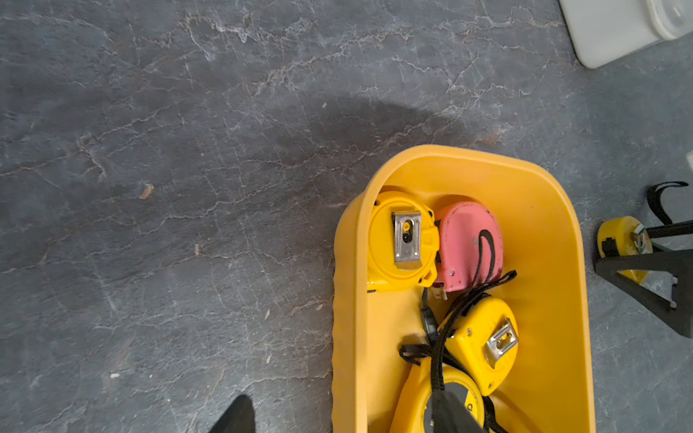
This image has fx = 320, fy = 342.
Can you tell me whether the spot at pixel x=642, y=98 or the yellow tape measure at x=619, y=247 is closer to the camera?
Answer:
yellow tape measure at x=619, y=247
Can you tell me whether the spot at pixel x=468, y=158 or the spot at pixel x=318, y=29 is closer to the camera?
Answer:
spot at pixel x=468, y=158
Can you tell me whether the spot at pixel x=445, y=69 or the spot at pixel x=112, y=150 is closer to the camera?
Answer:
spot at pixel x=112, y=150
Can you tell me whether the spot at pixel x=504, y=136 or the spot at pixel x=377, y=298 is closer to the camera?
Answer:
spot at pixel x=377, y=298
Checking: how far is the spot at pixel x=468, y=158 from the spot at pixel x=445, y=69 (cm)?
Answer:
12.5
